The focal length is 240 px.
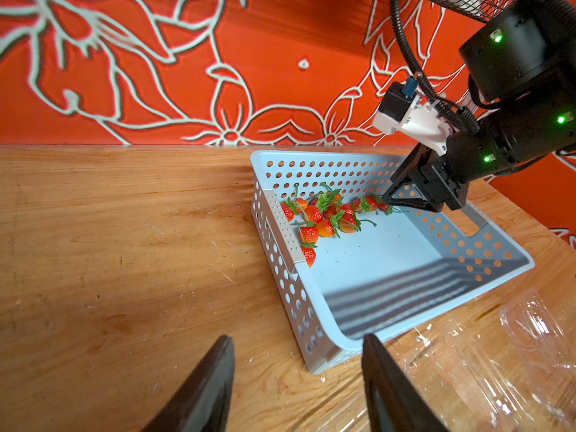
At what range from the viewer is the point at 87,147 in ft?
1.096

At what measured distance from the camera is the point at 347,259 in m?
0.313

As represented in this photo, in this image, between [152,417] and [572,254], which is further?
[572,254]

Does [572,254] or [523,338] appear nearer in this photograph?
[523,338]

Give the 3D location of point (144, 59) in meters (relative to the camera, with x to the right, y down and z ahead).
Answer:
(-0.187, -0.193, 0.319)

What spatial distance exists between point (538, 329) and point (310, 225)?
0.333 meters

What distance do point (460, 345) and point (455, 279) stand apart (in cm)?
10.3

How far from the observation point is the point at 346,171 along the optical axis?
0.354 meters

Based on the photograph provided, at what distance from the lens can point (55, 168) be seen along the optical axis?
29.3 centimetres

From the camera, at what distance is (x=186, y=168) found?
1.160 ft

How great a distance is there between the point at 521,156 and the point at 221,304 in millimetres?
314

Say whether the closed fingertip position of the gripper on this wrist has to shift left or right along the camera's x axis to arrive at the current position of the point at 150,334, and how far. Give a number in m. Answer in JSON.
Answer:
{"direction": "left", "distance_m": 0.115}

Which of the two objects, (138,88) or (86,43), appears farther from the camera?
(138,88)

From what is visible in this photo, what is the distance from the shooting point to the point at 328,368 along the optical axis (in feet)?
0.692

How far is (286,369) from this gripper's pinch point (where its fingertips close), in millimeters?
135

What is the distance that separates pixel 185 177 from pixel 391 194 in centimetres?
29.4

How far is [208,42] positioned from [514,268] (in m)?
0.493

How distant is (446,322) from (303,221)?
207mm

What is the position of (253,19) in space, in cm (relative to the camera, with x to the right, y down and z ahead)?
(-4.8, -26.2, 33.9)

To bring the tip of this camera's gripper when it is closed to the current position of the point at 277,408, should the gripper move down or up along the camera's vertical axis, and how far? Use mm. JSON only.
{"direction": "down", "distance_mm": 90}

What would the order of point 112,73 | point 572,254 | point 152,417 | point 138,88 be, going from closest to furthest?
point 152,417
point 112,73
point 138,88
point 572,254

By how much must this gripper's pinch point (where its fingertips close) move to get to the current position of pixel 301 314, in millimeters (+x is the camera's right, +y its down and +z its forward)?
(8, 31, 112)

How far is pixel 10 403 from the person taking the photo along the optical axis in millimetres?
160

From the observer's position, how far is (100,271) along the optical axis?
0.745 feet

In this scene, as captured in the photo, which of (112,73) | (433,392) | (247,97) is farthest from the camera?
(247,97)

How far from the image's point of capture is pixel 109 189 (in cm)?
29.3

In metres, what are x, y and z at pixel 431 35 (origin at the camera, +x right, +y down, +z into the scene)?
(0.296, -0.348, 0.476)
